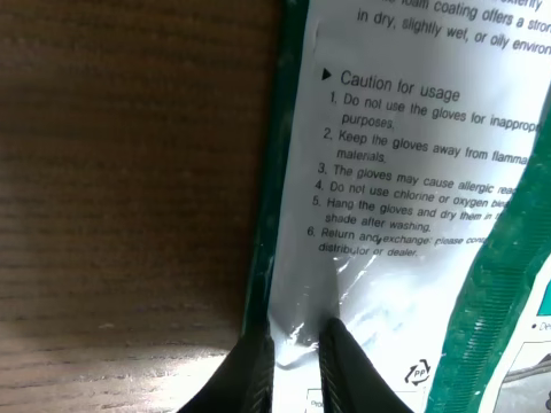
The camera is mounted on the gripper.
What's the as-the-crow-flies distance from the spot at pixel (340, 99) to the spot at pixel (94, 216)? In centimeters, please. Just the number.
5.4
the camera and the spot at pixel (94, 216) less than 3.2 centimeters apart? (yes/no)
No
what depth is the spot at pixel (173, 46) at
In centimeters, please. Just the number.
7.0
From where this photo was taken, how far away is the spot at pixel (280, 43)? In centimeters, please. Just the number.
7.2
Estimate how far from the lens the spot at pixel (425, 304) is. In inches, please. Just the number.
3.6
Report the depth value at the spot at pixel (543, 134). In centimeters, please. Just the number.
7.8
